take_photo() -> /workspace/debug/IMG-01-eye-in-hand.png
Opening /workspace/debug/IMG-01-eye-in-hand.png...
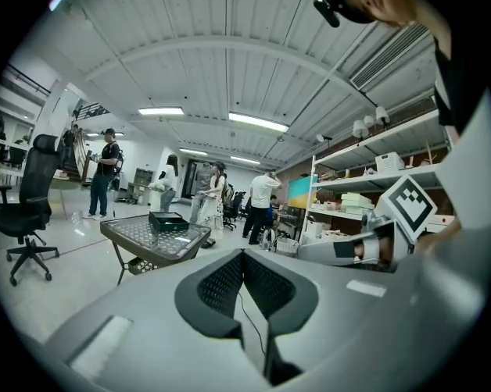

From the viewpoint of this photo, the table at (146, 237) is 55 cm away.
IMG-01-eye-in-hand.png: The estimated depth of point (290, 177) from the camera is 426 cm.
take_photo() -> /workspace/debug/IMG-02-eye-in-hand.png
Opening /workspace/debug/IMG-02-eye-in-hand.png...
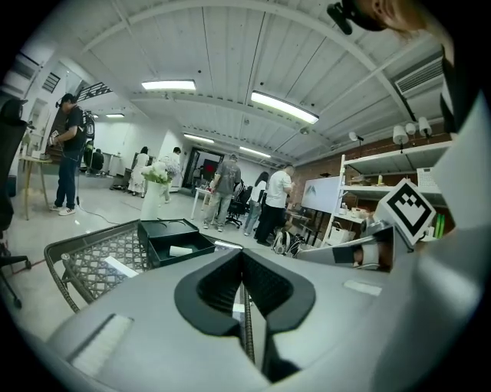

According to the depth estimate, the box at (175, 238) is 42 cm from the camera.
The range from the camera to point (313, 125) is 226 cm.
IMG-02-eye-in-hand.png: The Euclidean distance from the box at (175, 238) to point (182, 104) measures 369 cm.
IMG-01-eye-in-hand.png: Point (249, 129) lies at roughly 281 cm from the camera.
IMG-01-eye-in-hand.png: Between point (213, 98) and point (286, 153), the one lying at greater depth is point (286, 153).
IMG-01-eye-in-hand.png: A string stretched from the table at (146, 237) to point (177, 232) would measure 24 cm.
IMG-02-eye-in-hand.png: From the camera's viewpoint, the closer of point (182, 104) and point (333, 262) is point (333, 262).
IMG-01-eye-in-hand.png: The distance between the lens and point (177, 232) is 78 cm.
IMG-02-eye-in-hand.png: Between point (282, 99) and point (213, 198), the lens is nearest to point (282, 99).
